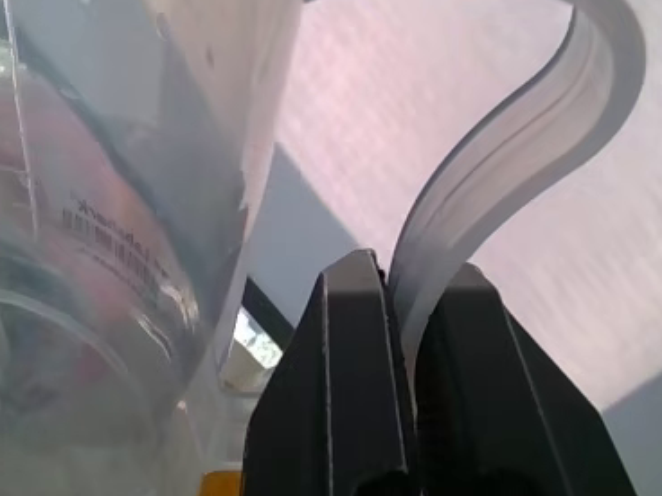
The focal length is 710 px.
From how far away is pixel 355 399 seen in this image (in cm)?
6.8

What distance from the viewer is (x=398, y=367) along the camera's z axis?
2.81 inches

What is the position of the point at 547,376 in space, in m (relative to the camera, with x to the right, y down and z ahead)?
(0.021, 0.013, 0.071)

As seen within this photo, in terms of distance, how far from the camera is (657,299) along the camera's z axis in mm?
585

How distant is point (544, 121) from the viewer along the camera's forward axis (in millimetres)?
77

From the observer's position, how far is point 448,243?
76 millimetres

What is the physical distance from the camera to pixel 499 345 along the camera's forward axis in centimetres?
7.4

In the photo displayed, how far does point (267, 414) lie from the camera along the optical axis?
73 mm

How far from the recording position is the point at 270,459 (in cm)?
6.8

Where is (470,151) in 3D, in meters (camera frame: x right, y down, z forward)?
(0.015, -0.011, 0.080)

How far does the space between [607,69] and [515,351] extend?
1.23 inches

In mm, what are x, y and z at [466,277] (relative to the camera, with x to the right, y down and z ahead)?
(15, 3, 79)

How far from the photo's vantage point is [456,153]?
82 mm
